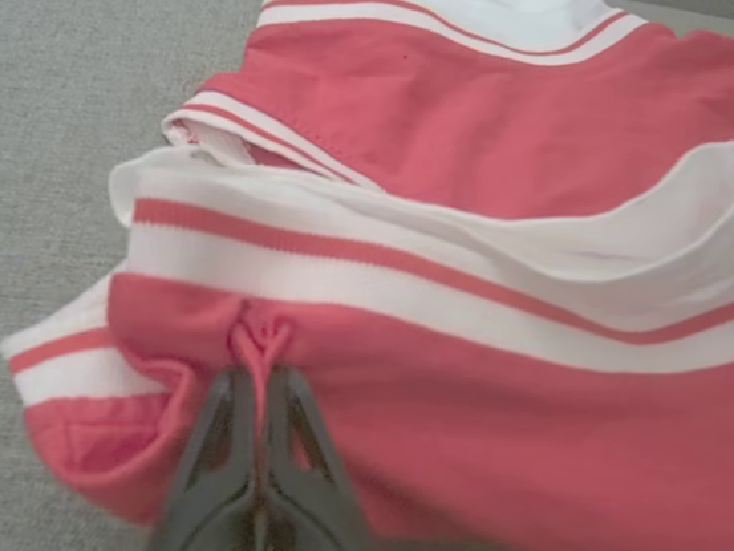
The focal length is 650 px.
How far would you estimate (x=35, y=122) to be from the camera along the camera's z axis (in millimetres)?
203

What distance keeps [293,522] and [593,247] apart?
9.0 centimetres

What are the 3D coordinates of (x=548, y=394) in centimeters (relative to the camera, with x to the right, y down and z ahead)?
(3.3, 2.2, 12.5)

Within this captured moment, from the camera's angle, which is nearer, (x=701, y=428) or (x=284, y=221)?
(x=284, y=221)

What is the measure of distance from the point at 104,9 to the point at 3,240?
14.2 centimetres

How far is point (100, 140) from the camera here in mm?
202

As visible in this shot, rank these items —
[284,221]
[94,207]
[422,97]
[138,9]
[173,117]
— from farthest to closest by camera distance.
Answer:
[138,9], [422,97], [173,117], [94,207], [284,221]

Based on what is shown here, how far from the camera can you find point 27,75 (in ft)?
0.73

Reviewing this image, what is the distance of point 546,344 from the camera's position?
12.8 cm

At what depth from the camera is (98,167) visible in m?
0.19

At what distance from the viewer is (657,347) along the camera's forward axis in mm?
142

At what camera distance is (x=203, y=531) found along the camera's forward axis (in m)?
0.07

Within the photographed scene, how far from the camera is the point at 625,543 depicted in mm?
123

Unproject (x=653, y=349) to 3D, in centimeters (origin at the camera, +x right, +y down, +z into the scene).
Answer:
(5.7, 1.5, 14.1)

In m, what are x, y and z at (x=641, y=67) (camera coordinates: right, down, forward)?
(0.102, -0.078, 0.272)

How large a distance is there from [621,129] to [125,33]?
188mm

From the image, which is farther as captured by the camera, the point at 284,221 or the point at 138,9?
the point at 138,9

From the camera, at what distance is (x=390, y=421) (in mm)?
117

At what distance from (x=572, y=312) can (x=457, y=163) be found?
0.09 meters

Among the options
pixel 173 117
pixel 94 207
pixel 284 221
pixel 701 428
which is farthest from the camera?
pixel 173 117

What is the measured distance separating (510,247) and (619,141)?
0.13m

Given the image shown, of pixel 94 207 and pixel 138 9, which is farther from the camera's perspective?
pixel 138 9

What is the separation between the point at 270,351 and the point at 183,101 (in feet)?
0.49
